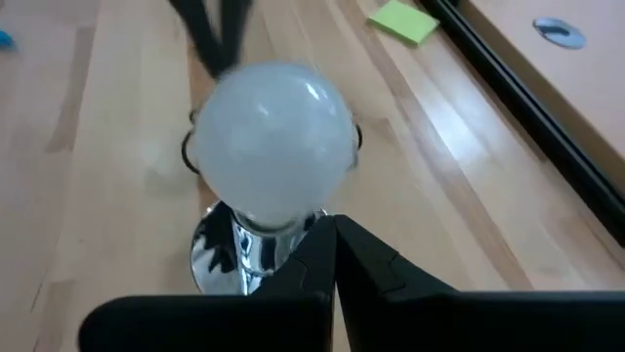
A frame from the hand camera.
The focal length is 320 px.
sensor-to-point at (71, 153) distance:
24.6 cm
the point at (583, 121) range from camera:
35.2 cm
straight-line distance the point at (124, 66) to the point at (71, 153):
10.7 cm
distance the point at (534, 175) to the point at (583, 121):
11.8 cm
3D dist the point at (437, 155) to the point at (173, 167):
23.1 cm
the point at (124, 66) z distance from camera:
30.7 cm
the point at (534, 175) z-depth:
30.2 cm
